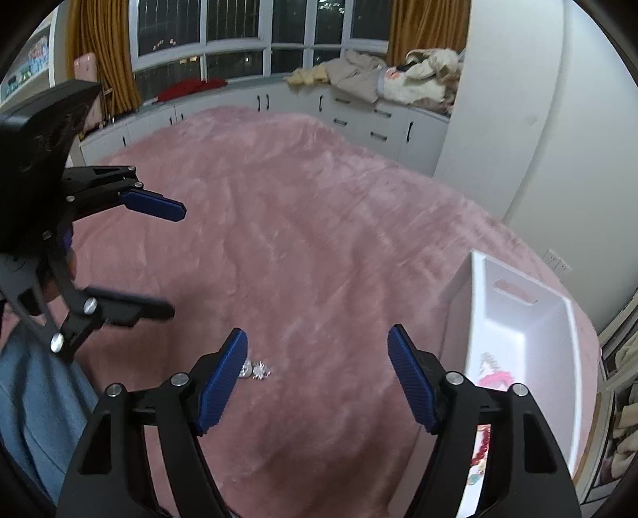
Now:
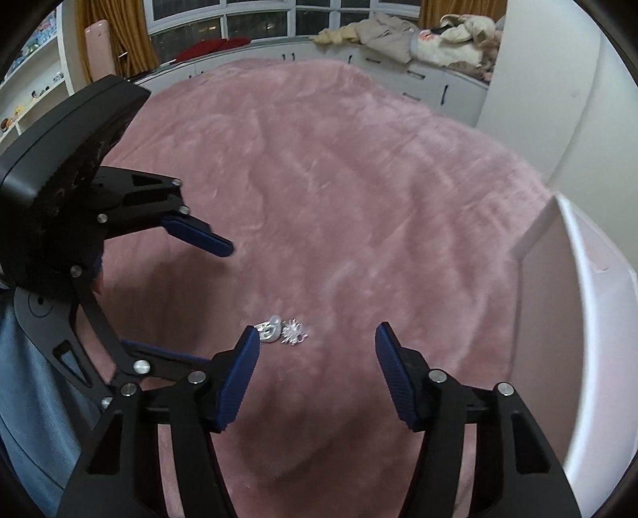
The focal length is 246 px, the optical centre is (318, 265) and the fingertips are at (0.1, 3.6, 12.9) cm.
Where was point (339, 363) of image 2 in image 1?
[292, 391]
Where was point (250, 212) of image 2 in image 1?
[226, 279]
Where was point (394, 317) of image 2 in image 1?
[332, 359]
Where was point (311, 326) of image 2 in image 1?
[273, 366]
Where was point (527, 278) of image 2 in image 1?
[452, 319]
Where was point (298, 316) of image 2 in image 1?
[263, 359]
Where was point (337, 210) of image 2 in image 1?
[292, 277]
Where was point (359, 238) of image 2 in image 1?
[307, 300]
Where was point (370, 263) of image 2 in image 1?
[315, 319]
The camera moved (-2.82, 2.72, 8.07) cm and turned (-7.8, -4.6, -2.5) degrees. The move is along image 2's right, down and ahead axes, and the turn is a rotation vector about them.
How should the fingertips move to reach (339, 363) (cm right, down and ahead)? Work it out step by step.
Match in image 1: (292, 391)
Lens distortion: too large to triangulate
Estimated depth ≈ 17.0 cm
Right of the camera ≈ 1.5 cm
Down from the camera ≈ 7.3 cm
From the fingertips = (right, down, depth) - fingertips = (1.5, 7.3, 17.0) - (0.1, 3.6, 12.9) = (1.4, 3.7, 4.1) cm
Is that point where the fingertips would close? no
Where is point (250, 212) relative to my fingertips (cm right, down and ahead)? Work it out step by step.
Match in image 1: (226, 279)
Lens distortion: too large to triangulate
Estimated depth ≈ 25.0 cm
Right of the camera ≈ -7.3 cm
Down from the camera ≈ -5.6 cm
From the fingertips = (right, down, depth) - fingertips = (-7.3, -5.6, 25.0) - (0.1, 3.6, 12.9) = (-7.4, -9.2, 12.1) cm
Is that point where the fingertips would close? no
